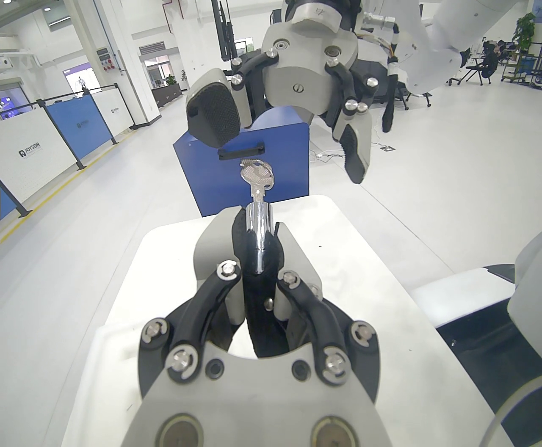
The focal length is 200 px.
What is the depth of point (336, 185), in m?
1.844
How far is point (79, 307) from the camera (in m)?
1.189
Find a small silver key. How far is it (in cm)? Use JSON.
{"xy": [256, 172], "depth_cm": 14.9}
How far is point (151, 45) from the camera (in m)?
5.346
